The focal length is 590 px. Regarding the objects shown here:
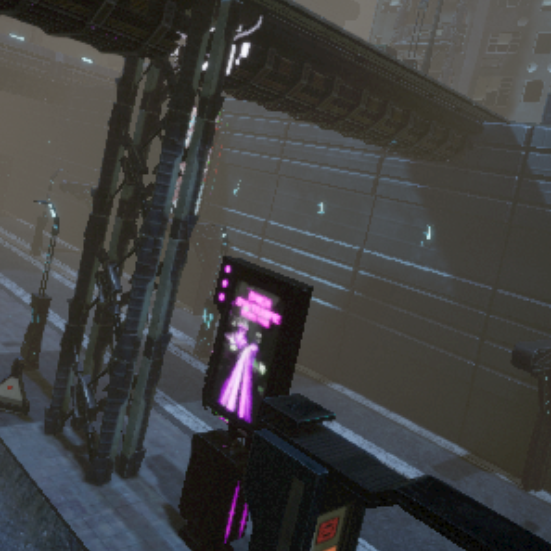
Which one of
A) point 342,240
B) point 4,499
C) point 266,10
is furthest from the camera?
point 342,240

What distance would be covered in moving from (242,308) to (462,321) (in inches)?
493

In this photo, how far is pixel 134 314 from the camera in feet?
46.3

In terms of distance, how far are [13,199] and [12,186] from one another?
4.06ft

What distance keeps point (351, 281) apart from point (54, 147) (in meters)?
31.7

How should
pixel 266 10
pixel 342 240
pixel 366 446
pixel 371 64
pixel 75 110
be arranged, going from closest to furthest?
pixel 266 10
pixel 371 64
pixel 366 446
pixel 342 240
pixel 75 110

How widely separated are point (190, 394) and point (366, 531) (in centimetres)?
810

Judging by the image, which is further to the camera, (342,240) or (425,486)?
(342,240)

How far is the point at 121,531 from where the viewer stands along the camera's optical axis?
43.9 ft

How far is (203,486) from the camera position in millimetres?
13226

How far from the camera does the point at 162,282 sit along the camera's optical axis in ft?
47.9

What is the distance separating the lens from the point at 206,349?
84.0ft

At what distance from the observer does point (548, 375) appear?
63.4ft

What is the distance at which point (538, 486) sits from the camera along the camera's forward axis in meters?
20.7

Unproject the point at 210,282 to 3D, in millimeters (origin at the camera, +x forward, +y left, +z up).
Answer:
(32295, 3554, -217)

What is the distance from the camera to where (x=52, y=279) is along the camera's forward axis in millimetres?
32686

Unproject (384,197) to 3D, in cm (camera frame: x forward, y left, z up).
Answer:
(2523, -463, 345)

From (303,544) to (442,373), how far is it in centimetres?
1429

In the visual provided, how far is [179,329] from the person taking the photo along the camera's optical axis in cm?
2904

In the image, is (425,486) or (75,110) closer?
(425,486)

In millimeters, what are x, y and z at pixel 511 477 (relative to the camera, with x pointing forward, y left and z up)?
(21301, -7865, -6592)

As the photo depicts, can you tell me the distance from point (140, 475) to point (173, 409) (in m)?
4.42

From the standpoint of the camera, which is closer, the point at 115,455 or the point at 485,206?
the point at 115,455
